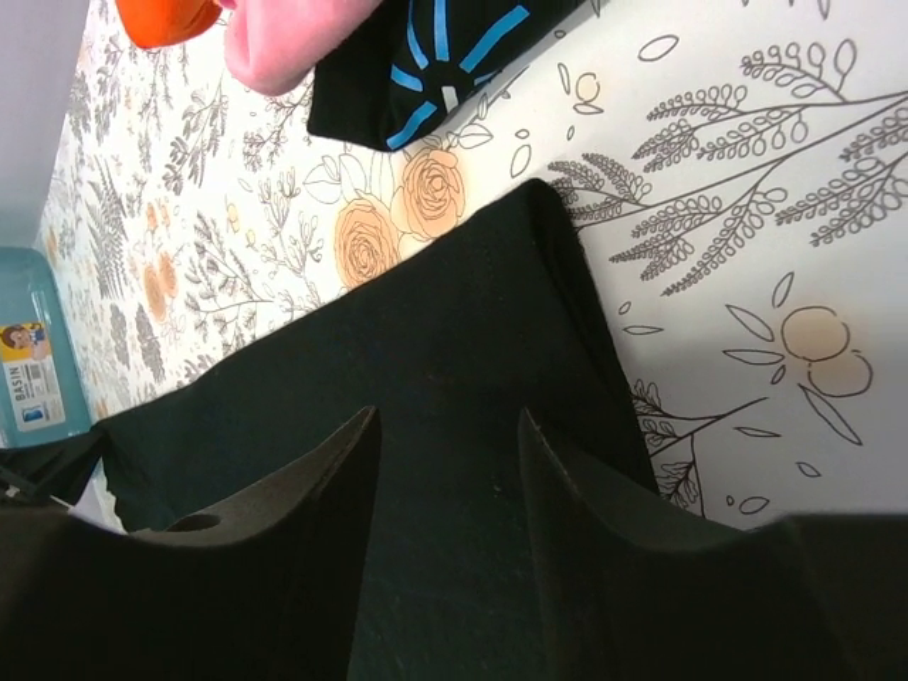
Tell me the sideways offset of the black cloth located at <379, 98> relative to the end effector. (Unit: meters)
=> 0.018 metres left.
Would moving the gripper 0.1 metres in its pointing direction leave it still before the black cloth located at <379, 98>?
=> Nope.
